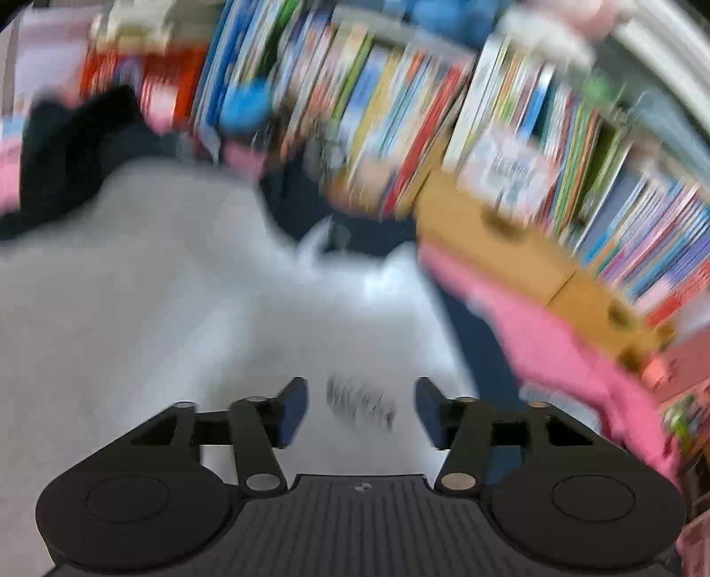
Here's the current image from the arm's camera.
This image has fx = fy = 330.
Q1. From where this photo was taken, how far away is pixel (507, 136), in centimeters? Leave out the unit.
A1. 34

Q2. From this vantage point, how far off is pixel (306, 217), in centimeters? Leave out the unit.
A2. 30

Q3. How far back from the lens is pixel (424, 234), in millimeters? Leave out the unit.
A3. 419

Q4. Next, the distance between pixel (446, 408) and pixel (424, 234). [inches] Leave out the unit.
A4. 14

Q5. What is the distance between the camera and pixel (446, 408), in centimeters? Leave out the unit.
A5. 9

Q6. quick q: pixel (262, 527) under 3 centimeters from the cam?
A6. No.

